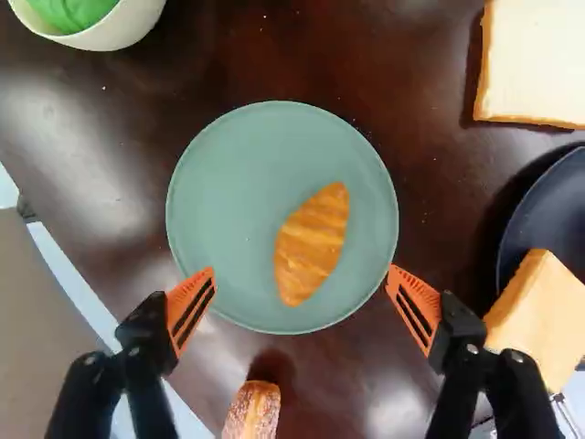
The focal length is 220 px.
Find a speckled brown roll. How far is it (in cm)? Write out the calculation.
Pixel: (251, 413)
Edges: (228, 409), (279, 409)
Size in pixels = 279 - 228 = 51 px
Actual size ≈ 5.9 cm
Depth = focal length · actual size / size in pixels = 220 · 5.9 / 51 = 25.5 cm
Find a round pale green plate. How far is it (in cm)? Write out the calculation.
Pixel: (224, 220)
Edges: (208, 124), (358, 309)
Size in pixels = √((358 - 208)² + (309 - 124)²) = 238 px
Actual size ≈ 25.4 cm
Depth = focal length · actual size / size in pixels = 220 · 25.4 / 238 = 23.5 cm
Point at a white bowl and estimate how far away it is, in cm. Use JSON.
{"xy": [133, 26], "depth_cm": 19.9}
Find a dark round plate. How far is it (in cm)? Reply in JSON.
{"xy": [536, 201], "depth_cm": 21.2}
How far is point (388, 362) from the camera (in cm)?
26.7
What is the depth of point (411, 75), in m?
0.214
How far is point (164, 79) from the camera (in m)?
0.237
